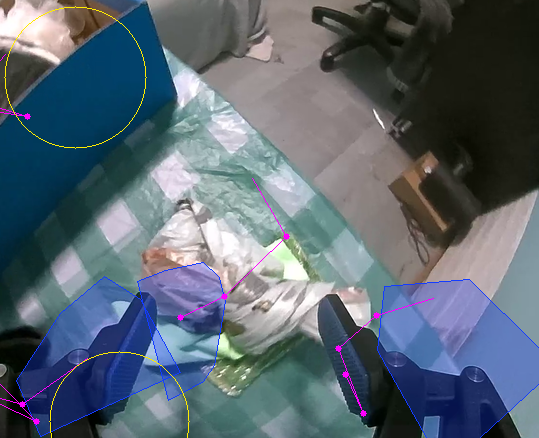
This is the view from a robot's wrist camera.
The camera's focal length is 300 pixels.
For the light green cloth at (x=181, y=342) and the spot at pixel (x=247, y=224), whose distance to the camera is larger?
The spot at pixel (x=247, y=224)

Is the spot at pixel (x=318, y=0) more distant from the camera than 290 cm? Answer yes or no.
No

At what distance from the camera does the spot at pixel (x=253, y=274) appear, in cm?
About 16.2 cm

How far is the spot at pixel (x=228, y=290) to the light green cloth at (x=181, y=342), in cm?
About 5.7 cm

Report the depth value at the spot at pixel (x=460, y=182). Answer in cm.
About 81.9 cm

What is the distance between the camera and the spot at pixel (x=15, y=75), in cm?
About 12.0 cm

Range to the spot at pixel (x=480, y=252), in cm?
About 71.6 cm

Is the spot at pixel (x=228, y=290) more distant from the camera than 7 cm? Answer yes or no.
Yes

